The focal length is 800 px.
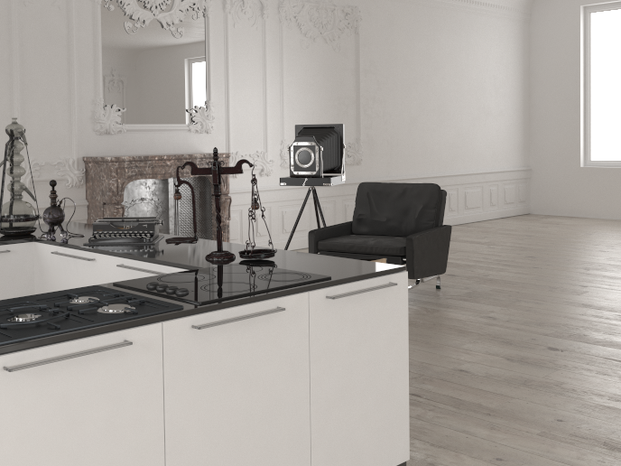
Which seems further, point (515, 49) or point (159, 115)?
point (515, 49)

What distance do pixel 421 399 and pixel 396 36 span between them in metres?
7.65

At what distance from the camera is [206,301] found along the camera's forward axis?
2555 mm

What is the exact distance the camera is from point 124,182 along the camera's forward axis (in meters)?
7.49

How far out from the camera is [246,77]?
9.13m

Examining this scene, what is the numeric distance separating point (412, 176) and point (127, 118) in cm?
486

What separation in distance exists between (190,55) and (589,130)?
25.1 feet

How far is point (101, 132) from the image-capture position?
25.4 ft

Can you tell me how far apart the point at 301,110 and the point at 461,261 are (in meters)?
2.67

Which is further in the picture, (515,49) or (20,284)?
(515,49)

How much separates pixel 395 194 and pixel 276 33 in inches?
122

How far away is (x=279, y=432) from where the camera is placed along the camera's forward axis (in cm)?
278

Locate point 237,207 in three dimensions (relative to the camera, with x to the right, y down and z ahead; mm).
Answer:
(-839, -297, 9176)

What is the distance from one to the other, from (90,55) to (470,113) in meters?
6.81

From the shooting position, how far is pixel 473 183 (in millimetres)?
12740

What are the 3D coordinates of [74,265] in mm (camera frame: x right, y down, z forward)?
(-1180, 162, 3945)

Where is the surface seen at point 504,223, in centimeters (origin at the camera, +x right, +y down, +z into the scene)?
(299, -16, 1264)

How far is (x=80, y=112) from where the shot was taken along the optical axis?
759 centimetres

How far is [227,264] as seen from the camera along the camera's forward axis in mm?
3322

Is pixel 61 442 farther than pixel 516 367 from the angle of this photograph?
No

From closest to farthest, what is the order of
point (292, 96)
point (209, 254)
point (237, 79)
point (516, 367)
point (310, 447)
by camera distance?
point (310, 447), point (209, 254), point (516, 367), point (237, 79), point (292, 96)

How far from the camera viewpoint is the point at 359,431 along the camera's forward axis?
310 centimetres

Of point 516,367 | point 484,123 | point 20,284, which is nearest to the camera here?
point 20,284
